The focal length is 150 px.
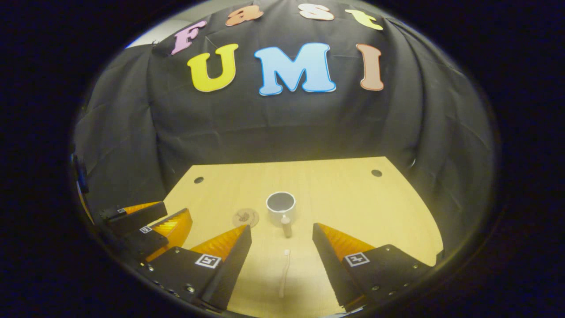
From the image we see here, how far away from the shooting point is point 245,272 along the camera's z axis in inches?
10.74

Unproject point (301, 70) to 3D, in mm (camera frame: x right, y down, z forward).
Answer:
(101, -509, 490)

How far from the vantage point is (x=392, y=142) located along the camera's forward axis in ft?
2.076

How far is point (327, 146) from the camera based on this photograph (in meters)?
0.701

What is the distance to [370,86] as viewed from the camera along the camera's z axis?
1.557 feet

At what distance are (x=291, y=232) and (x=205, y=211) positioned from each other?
0.329 meters

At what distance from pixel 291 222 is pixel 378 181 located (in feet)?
1.284

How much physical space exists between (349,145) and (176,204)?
35.58 inches

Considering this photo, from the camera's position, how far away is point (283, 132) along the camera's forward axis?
2.271 ft

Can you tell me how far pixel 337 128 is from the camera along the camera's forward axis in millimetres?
638

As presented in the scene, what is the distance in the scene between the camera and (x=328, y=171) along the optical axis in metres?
0.599

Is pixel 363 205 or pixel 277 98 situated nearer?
pixel 363 205

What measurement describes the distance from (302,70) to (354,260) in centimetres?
71.0

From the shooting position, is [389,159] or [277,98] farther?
[389,159]

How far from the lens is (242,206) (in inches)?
18.80

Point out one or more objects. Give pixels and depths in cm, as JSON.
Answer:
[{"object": "black cloth wall", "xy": [282, 123], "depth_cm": 66.3}]

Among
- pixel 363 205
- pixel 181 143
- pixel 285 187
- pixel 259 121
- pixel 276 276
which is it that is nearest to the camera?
pixel 276 276

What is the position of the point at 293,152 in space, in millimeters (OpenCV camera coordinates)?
(78, -122, 747)
